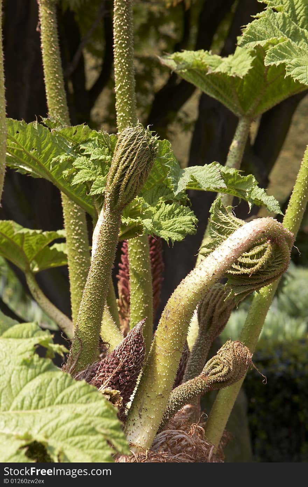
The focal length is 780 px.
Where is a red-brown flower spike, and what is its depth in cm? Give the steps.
Position in the image: (123, 365)
Edges: (111, 388), (144, 319)
Size in the image = √((144 - 111)² + (388 - 319)²) = 76 px
Actual size ≈ 11.8 cm
Depth = focal length × actual size / size in the image = 780 × 11.8 / 76 = 121.1 cm
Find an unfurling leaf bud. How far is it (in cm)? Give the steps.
Position in the image: (209, 327)
Edges: (185, 381), (223, 285)
Size in the image = √((223 - 185)² + (381 - 285)²) = 103 px
Actual size ≈ 19.8 cm
Depth = focal length × actual size / size in the image = 780 × 19.8 / 103 = 149.9 cm
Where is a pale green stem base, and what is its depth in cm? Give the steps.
Position in the image: (180, 325)
Edges: (127, 438), (254, 220)
Size in the image = √((254 - 127)² + (438 - 220)²) = 252 px
Actual size ≈ 39.5 cm
Depth = focal length × actual size / size in the image = 780 × 39.5 / 252 = 122.3 cm
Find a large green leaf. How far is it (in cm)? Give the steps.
Position in the image: (236, 78)
Edges: (162, 60), (302, 90)
Size in the image = √((302 - 162)² + (90 - 60)²) = 143 px
Actual size ≈ 30.3 cm
Depth = focal length × actual size / size in the image = 780 × 30.3 / 143 = 165.3 cm
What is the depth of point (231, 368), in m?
1.28
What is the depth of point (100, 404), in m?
1.03
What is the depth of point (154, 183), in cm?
142.9
